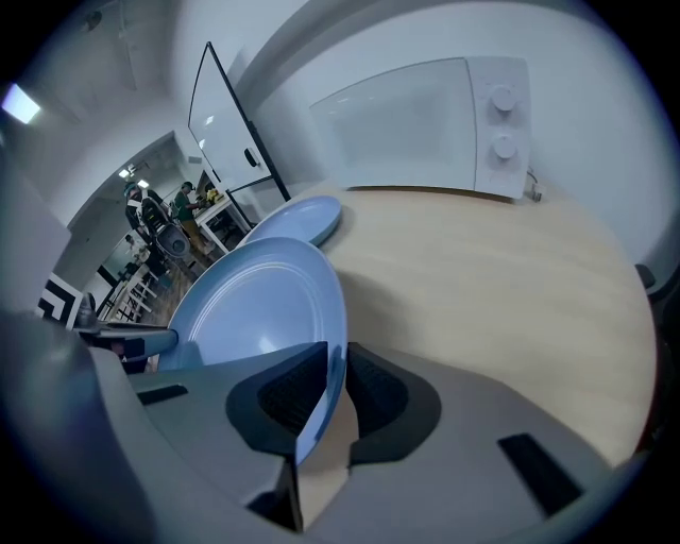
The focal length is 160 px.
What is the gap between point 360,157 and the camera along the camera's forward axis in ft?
1.13

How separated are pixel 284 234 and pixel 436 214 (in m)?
0.33

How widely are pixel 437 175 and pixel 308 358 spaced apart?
0.37 metres

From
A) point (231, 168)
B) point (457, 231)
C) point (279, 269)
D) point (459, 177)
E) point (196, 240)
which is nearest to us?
point (279, 269)

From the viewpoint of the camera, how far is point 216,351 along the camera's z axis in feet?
0.49

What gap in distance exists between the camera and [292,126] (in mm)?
809

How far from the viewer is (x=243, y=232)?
275.1cm

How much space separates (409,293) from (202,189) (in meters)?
4.43

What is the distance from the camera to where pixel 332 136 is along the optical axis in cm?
33.9

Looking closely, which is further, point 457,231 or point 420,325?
point 457,231

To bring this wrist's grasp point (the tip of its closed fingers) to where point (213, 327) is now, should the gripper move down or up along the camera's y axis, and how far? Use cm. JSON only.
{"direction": "down", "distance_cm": 2.5}

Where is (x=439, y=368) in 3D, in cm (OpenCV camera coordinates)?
(9.0, 9.0, 11.5)

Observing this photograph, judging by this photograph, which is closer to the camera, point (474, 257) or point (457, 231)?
point (474, 257)

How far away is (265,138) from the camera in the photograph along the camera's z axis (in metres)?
1.01

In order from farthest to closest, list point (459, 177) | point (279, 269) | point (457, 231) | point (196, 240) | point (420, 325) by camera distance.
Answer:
point (196, 240) → point (459, 177) → point (457, 231) → point (279, 269) → point (420, 325)

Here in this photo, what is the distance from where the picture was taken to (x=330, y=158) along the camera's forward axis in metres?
0.39

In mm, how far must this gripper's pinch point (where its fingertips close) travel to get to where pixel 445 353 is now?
110

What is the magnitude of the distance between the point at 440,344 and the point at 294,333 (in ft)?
0.45

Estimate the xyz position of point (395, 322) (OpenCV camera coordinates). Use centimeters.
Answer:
(6.1, 5.9, 15.9)

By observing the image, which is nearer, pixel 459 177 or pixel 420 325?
pixel 420 325

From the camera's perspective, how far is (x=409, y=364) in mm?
126

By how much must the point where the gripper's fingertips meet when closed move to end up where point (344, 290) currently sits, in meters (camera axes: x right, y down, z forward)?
(0.016, -0.021, 0.105)

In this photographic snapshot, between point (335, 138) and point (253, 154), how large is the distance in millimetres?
674

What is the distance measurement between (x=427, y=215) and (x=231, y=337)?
35.1 centimetres

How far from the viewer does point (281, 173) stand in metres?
1.24

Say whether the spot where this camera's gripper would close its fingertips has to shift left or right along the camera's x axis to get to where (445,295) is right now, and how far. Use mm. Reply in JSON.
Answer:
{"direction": "right", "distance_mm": 127}

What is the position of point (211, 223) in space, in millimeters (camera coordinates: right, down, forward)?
(-2281, -780, 2425)
